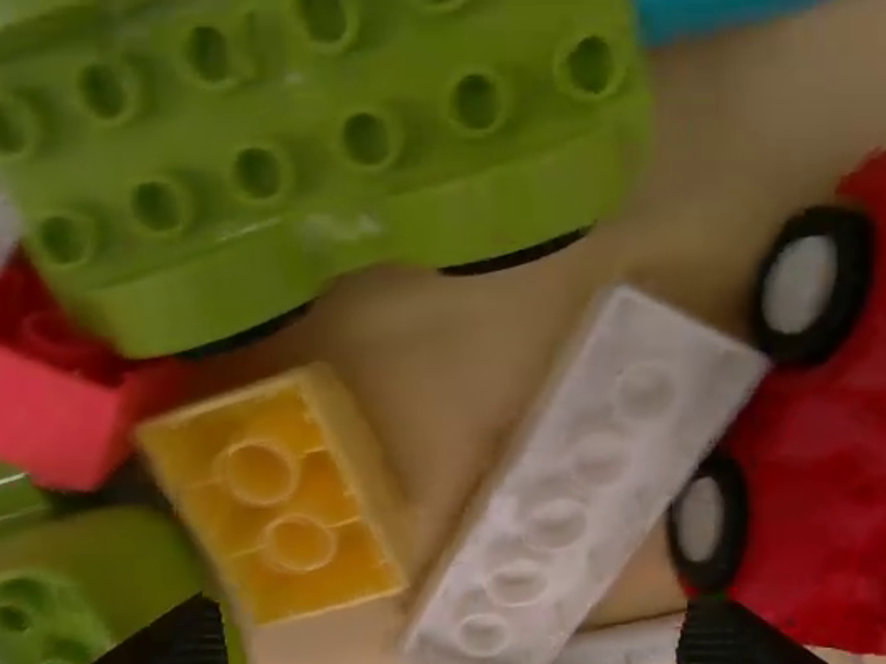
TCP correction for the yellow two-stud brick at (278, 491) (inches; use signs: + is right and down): -1.3, -0.3
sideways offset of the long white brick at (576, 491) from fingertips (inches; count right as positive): +1.0
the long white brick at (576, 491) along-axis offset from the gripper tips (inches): 1.4
